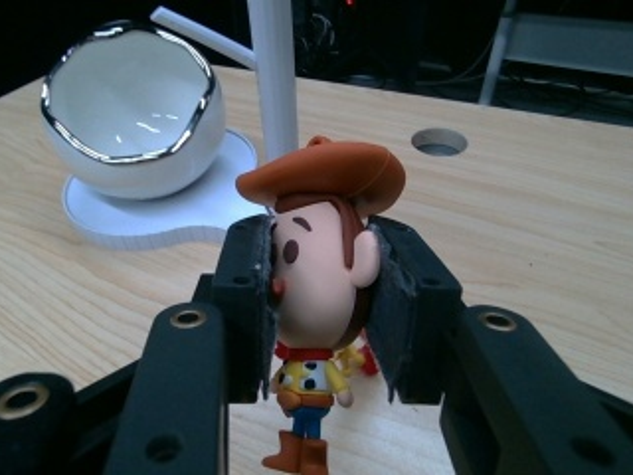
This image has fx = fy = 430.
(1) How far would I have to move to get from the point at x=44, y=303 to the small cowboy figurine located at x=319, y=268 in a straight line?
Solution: about 26.9 centimetres
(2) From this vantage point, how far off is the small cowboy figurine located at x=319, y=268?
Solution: about 8.9 centimetres
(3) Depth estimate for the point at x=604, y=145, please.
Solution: about 39.2 centimetres
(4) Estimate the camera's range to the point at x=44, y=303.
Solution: about 27.9 centimetres
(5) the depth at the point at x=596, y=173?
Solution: about 36.2 centimetres
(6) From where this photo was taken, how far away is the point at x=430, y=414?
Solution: about 22.0 centimetres
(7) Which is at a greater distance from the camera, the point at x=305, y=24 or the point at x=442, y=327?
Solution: the point at x=305, y=24
